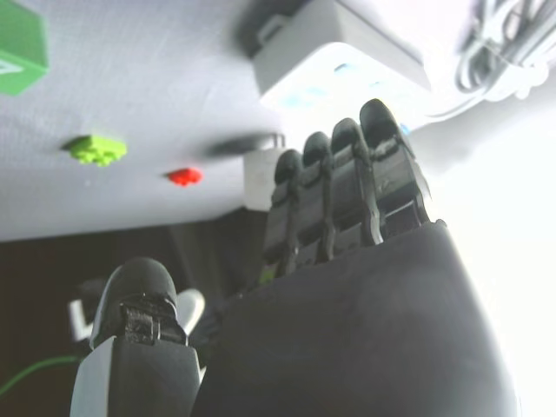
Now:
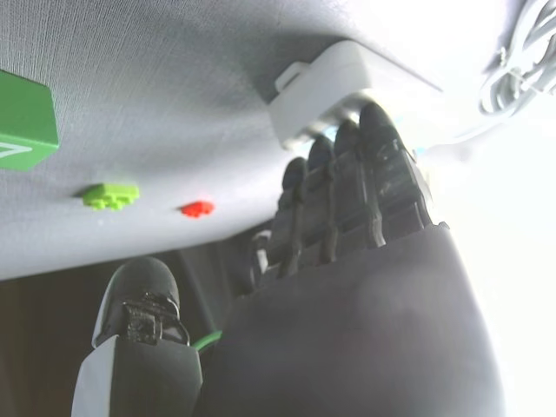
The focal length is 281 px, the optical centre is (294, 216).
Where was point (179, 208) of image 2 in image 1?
[166, 174]
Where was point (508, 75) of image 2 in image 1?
[484, 49]
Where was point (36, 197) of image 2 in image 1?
[25, 144]
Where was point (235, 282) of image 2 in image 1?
[223, 262]
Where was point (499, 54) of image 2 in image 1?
[473, 26]
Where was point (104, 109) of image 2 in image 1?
[94, 48]
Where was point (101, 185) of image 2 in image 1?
[88, 137]
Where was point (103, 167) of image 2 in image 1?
[91, 115]
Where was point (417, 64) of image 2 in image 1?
[396, 30]
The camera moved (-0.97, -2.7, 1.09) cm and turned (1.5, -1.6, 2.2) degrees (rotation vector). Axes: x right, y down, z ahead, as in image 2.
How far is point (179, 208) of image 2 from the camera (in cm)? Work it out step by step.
In image 1: (166, 174)
Lens distortion: small
Corrected for the turn = (166, 174) rotated by (-1.5, 1.6, -2.2) degrees = (174, 187)
Disparity in y = 187 − 208 = -21 px
Pixels from centre = 187 − 216 = -29 px
Depth = (focal length × move down − pixels from centre × move ahead) ÷ disparity = (281 × (-2.7) − (-29) × 1.09) ÷ (-21) = (-758.7 − (-31.61)) ÷ (-21) = -727.09 ÷ (-21) = 34.6 cm
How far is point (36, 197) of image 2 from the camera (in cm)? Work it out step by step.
In image 1: (25, 144)
Lens distortion: too large to triangulate
Depth by eye ≈ 20.2 cm
